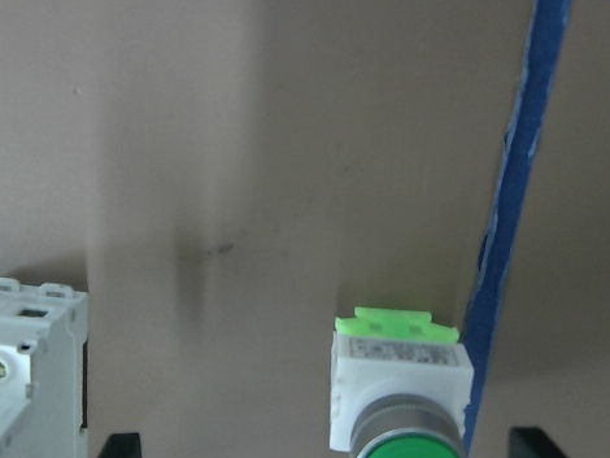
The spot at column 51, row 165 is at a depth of 18.0 cm.
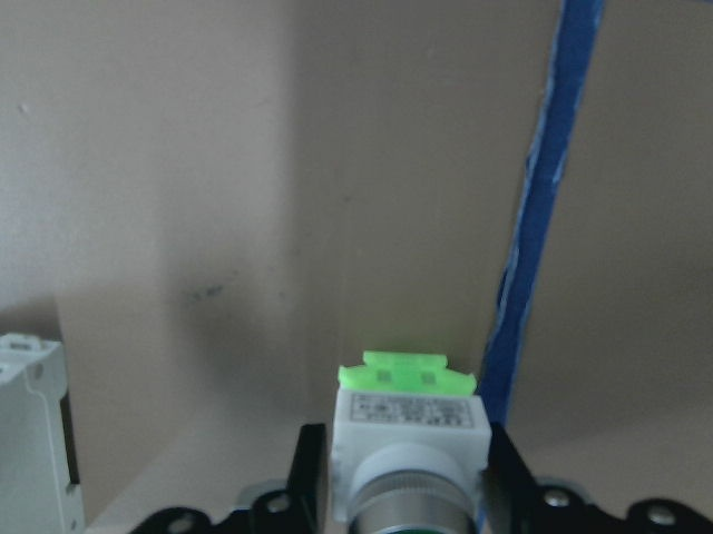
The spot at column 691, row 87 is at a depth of 12.5 cm.
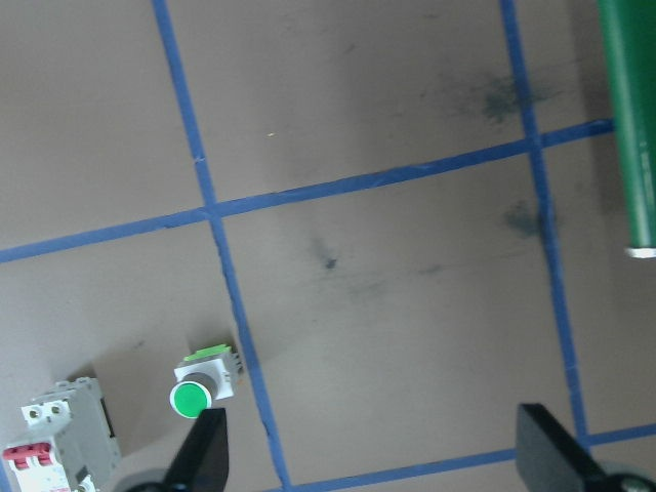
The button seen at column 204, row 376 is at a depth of 32.8 cm.
